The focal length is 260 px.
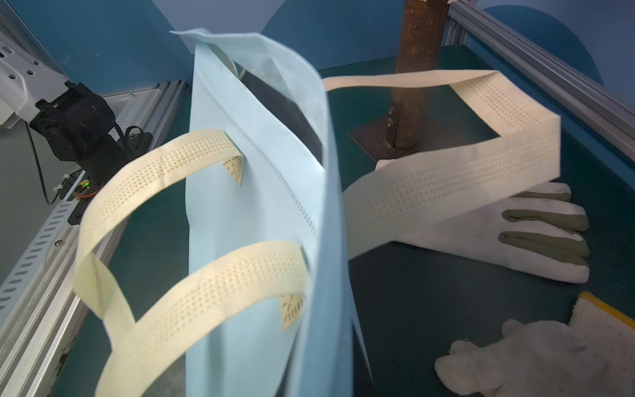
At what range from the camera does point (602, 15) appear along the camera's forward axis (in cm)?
35.3

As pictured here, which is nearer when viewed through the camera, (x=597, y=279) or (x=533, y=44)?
(x=597, y=279)

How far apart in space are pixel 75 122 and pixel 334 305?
46.5cm

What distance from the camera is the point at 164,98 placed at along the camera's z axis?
629 mm

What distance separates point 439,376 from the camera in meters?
0.26

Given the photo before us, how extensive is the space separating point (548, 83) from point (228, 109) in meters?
0.52

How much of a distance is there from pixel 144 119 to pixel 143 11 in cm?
22.8

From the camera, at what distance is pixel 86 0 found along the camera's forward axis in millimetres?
523

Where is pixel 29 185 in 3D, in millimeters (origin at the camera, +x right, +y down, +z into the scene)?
(-558, -25, 495)

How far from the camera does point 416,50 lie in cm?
31.0

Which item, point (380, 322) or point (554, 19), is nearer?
point (380, 322)

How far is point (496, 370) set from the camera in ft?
0.83

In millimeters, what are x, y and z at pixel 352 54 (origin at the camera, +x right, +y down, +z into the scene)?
(89, -351, 644)

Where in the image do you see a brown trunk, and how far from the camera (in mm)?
[420, 56], 313 mm

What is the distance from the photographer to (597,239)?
32.2 cm

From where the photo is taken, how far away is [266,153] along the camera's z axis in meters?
0.12

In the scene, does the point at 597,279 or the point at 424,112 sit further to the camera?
the point at 424,112

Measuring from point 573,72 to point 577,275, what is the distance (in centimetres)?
30.0

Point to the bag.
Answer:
(265, 205)
